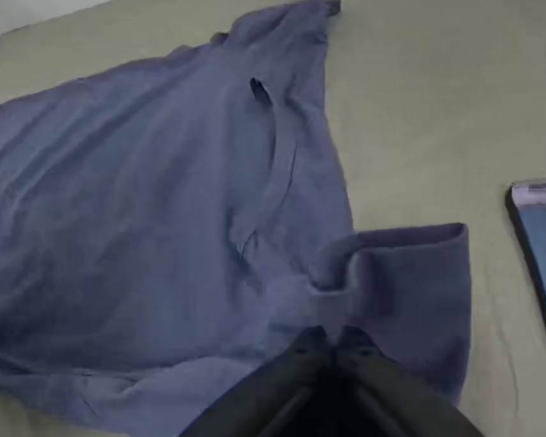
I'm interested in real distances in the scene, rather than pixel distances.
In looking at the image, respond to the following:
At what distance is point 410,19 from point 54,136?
0.543 metres

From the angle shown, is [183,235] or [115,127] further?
[115,127]

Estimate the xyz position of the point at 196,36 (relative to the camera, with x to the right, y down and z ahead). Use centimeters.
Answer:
(-13.9, -30.0, 55.7)

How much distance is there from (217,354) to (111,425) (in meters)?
0.087

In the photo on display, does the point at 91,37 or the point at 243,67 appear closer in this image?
the point at 243,67

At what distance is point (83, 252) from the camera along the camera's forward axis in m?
0.296

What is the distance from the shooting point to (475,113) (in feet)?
1.050

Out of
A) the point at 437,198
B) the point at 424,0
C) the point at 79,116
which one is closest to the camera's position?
the point at 437,198

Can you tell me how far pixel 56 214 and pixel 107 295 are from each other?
0.120m

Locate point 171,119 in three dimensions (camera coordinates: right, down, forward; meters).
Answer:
(-0.118, -0.108, 0.395)

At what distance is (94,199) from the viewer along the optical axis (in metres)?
0.339

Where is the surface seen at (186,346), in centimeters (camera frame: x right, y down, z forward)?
(-6.0, 8.7, 23.8)

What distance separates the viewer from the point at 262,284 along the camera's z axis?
0.833 feet

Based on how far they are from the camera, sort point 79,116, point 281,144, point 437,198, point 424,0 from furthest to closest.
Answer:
1. point 424,0
2. point 79,116
3. point 281,144
4. point 437,198

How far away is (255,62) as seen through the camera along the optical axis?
430mm

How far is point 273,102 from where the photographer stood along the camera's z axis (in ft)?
1.208

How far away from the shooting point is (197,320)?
0.248 metres

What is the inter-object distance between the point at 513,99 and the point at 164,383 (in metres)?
0.415

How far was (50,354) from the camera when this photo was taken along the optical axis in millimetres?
230

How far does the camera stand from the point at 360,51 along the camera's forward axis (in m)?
0.430

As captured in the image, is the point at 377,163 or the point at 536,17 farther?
the point at 536,17

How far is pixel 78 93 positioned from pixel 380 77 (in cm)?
44.1

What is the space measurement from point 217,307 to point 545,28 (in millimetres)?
571
